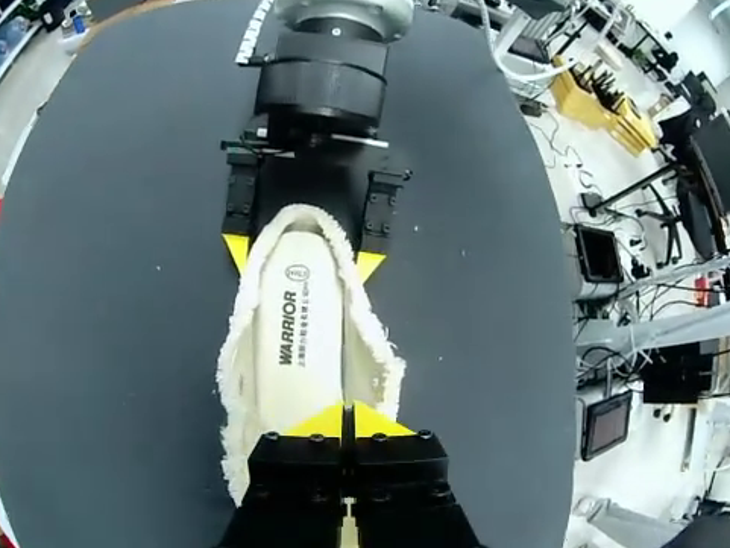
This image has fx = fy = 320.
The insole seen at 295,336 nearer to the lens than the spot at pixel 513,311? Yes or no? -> yes
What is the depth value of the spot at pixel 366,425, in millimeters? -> 93 mm
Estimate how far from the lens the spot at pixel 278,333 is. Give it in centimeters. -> 21.4 cm
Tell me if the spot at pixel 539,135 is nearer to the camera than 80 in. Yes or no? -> yes
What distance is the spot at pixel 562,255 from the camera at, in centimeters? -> 31.6 cm
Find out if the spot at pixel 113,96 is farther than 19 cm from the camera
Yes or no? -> yes
